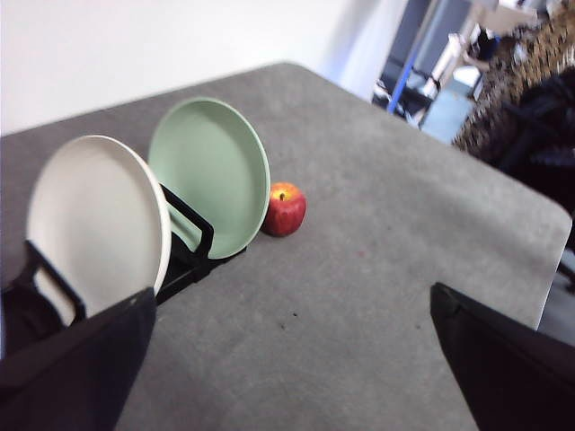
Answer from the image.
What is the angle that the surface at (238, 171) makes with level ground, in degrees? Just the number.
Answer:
73
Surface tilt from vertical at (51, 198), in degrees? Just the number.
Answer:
37
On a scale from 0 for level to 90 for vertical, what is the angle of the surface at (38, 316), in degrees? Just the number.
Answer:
45
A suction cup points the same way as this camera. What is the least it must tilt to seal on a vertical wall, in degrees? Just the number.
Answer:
41
